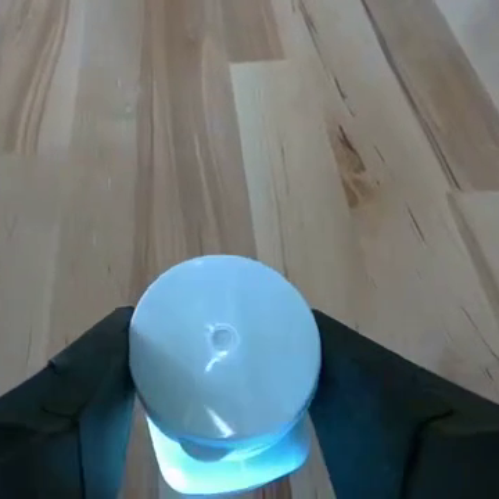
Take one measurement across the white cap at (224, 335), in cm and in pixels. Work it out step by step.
Real span: about 3.8 cm
Opposite edges: (224, 255), (224, 441)
Span in pixels = 441 - 255 = 186 px
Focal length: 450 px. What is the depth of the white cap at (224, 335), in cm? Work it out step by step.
Distance = focal length * real span / span in pixels = 450 * 3.8 / 186 = 9.2 cm
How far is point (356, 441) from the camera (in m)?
0.08
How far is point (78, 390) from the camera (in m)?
0.07
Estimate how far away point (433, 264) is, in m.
0.19
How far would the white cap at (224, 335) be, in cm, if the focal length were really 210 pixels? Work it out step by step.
Distance = focal length * real span / span in pixels = 210 * 3.8 / 186 = 4.3 cm
